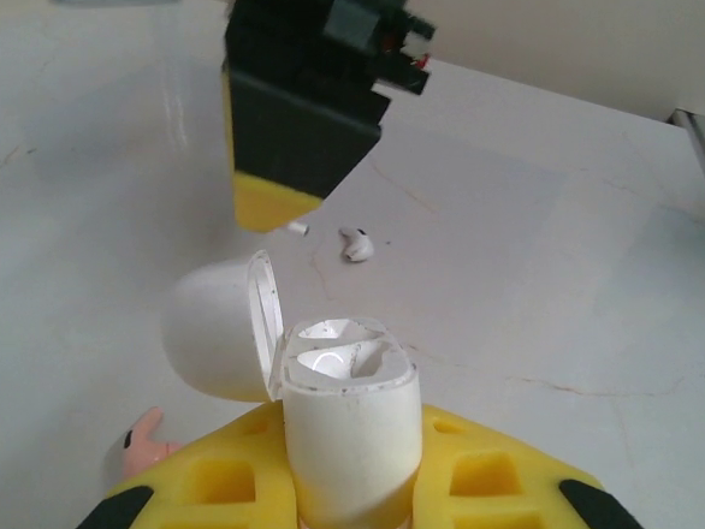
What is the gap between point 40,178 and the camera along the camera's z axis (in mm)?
294

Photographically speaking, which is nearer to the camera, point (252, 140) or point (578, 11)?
point (252, 140)

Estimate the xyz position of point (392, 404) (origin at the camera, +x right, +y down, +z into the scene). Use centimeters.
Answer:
(0.5, 1.8, 6.2)

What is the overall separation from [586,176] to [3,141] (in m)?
0.447

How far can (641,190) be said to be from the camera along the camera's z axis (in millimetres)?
398

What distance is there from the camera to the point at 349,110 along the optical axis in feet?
0.560

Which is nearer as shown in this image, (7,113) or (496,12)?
(7,113)

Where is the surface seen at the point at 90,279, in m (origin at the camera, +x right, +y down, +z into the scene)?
(-0.133, 0.008, 0.239)

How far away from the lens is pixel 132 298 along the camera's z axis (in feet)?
0.769

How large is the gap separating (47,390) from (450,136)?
353mm

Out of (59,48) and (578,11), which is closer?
(59,48)

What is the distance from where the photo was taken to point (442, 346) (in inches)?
9.47

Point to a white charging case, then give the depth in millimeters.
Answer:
(350, 434), 60 millimeters

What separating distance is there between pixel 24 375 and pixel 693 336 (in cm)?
34.4

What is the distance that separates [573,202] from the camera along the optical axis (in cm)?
36.7

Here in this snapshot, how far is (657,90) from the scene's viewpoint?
1.842 feet

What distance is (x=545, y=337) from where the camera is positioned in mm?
256

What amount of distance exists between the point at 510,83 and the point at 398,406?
0.567 meters
